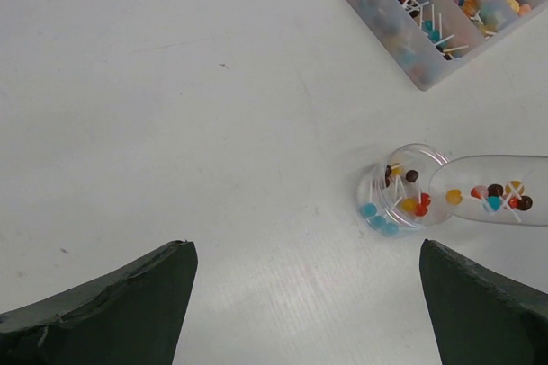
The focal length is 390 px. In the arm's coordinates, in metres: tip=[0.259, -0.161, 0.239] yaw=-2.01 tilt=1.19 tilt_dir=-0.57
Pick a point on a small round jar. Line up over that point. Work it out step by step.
Small round jar: pixel (398, 207)
Where the gripper would land: (235, 290)
Gap right in the image ≈ 0.149 m
Gap up in the image ≈ 0.080 m
Image right, in the arm's axes = (cos(yaw), sin(yaw)) = (cos(-2.01), sin(-2.01)) = (-0.425, -0.905)
Image up, in the arm's axes = (-sin(yaw), cos(yaw)) = (0.905, -0.425)
Move = gap right · image right + gap up · image up = 0.149 · (-0.425, -0.905) + 0.080 · (0.905, -0.425) = (0.009, -0.169) m
Target = tip + move = (0.259, -0.161) + (0.009, -0.169) = (0.268, -0.330) m
Distance to move = √(0.009² + (-0.169)²) = 0.169 m
Already lined up (within 0.02 m)? 0.169 ≥ 0.02, so no
